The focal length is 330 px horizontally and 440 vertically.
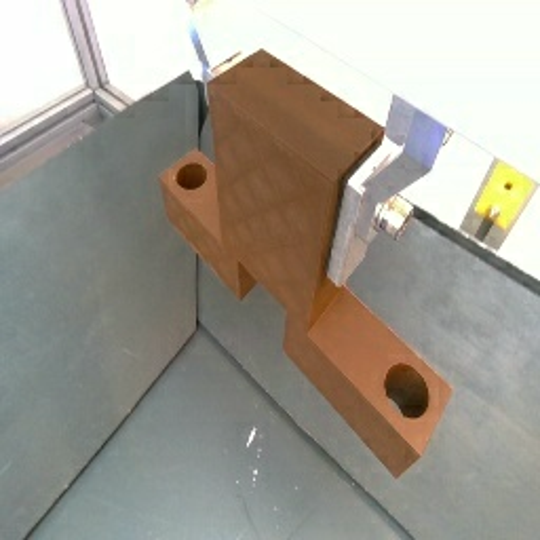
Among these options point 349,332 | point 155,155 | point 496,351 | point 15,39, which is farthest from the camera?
point 15,39

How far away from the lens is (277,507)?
32.6cm

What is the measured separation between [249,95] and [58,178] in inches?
10.00

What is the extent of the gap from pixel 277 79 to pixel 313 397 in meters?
0.274

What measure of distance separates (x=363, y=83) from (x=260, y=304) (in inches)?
10.94

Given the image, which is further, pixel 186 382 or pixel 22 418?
pixel 186 382

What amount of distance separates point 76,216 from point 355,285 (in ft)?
0.927

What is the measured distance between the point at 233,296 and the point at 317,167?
292 mm

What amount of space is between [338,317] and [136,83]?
0.714m

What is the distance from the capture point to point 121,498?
12.86 inches

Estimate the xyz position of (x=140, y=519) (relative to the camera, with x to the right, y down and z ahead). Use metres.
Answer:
(-0.120, 0.181, 0.318)

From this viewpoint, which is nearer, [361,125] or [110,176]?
[361,125]

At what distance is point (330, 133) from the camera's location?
4.64 inches

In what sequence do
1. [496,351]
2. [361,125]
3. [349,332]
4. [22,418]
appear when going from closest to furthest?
[361,125]
[349,332]
[496,351]
[22,418]

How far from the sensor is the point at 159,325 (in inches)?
15.14

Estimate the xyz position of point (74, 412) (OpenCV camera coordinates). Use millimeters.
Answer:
(-190, 106, 330)

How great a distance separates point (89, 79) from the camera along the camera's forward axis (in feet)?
2.386

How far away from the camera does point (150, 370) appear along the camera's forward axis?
37.8cm

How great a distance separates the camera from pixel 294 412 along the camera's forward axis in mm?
363

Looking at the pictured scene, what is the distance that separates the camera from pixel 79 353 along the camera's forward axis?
1.092ft

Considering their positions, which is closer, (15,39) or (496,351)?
(496,351)

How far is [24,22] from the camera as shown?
60.7 cm

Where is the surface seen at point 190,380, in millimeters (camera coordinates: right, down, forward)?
(-86, 96, 389)
